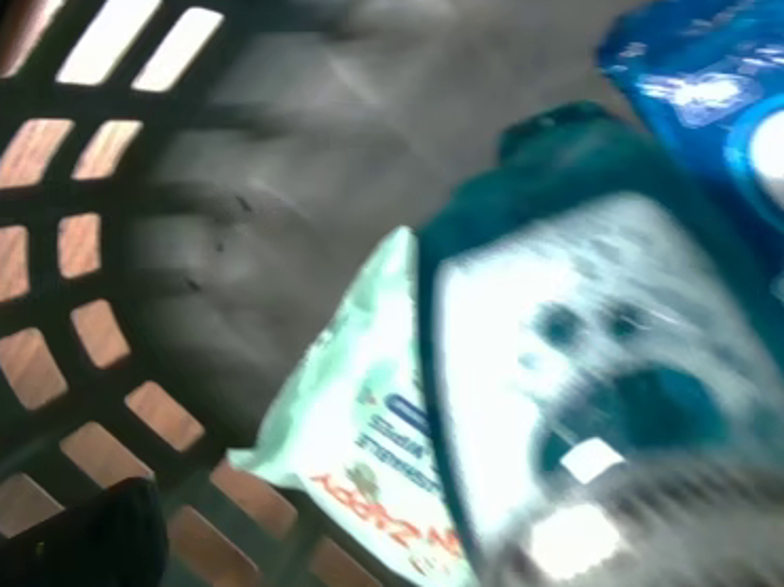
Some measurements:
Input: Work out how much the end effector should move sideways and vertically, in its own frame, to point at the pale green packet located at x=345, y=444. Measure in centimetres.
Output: left: 3.7 centimetres; down: 4.7 centimetres
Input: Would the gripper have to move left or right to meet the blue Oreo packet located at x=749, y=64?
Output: right
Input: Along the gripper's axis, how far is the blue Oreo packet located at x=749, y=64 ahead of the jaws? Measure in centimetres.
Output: 8.4 centimetres
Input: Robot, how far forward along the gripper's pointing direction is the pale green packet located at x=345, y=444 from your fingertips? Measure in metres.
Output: 0.072 metres
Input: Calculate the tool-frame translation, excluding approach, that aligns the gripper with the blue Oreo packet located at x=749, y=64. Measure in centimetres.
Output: right: 5.7 centimetres; up: 4.8 centimetres
